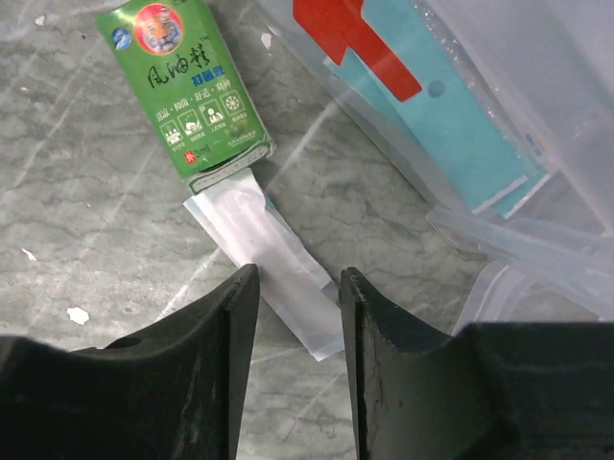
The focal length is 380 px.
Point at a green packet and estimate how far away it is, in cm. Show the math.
Pixel: (167, 43)
Edge pixels: (143, 107), (232, 60)
Size in the image = sqrt((232 - 143)**2 + (107 - 60)**2) = 101 px
Actual size ~ 3.2 cm
Distance from the camera = focal length * actual size / size in the image = 380 * 3.2 / 101 = 12.0 cm
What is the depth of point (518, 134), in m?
0.11
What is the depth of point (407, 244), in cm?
15.7
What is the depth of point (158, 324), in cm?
8.7
